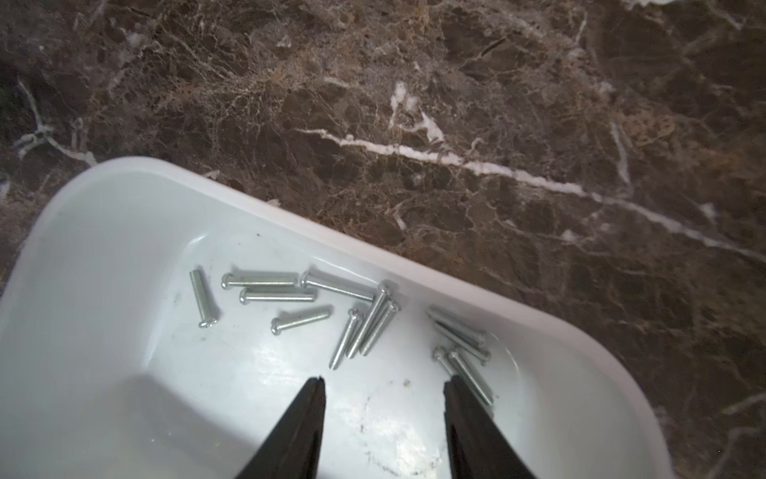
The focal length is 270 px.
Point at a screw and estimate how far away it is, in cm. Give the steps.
Pixel: (301, 318)
Opposite edges: (271, 328), (331, 307)
Size in the image = sqrt((331 - 271)^2 + (328 - 307)^2) = 64 px
Physical size: about 3.8 cm
Distance = focal length * physical size / size in the image = 270 * 3.8 / 64 = 16.0 cm
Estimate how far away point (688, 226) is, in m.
0.144
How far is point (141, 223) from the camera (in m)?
0.135
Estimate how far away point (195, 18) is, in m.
0.187
